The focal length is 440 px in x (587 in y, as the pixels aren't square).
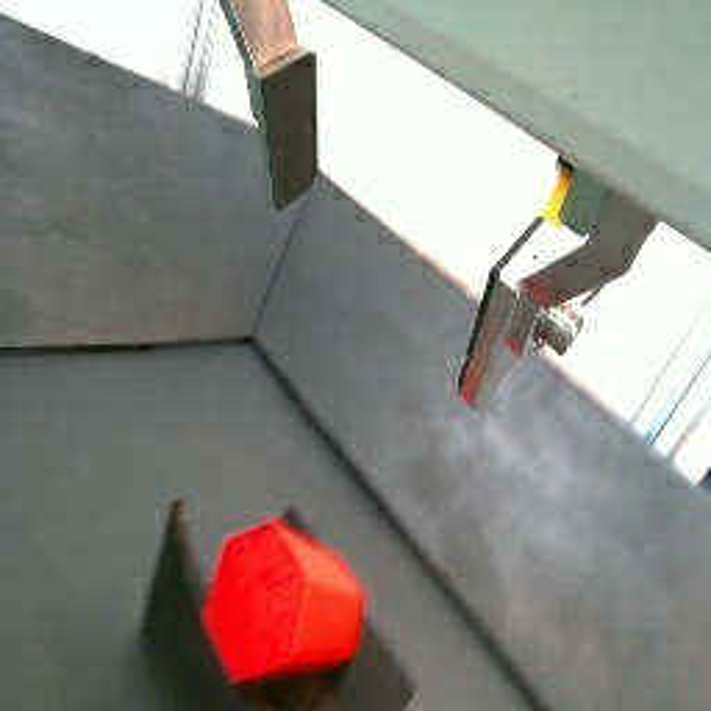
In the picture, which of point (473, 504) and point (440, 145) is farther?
point (440, 145)

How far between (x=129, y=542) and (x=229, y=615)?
12.4 centimetres

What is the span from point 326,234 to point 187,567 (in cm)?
40.7

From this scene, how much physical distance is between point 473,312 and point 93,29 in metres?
0.808

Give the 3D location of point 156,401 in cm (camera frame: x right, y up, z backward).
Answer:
(-16.6, -2.8, -37.9)

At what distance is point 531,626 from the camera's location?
34.9cm

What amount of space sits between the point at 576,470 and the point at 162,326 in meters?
0.406

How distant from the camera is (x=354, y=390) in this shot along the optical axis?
461mm

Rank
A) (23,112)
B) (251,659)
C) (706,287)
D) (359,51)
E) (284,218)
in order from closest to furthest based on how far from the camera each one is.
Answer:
1. (251,659)
2. (23,112)
3. (706,287)
4. (284,218)
5. (359,51)

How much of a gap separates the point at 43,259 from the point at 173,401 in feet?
0.443

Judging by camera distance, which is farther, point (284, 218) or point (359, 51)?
point (359, 51)

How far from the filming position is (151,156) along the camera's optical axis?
433mm

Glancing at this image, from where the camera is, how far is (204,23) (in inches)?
34.18

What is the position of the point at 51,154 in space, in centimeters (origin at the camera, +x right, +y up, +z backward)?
(-25.1, 13.0, -36.5)

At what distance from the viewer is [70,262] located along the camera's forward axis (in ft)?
1.210

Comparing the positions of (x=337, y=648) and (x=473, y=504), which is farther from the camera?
(x=473, y=504)

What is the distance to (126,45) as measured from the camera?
85.0cm

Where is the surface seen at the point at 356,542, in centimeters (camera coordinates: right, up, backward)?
(0.8, -11.8, -37.1)

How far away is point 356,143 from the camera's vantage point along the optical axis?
69.2cm

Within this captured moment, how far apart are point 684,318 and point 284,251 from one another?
0.457 metres

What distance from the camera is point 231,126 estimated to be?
0.512m

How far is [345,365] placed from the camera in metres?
0.476

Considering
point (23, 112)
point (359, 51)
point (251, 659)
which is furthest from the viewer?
point (359, 51)
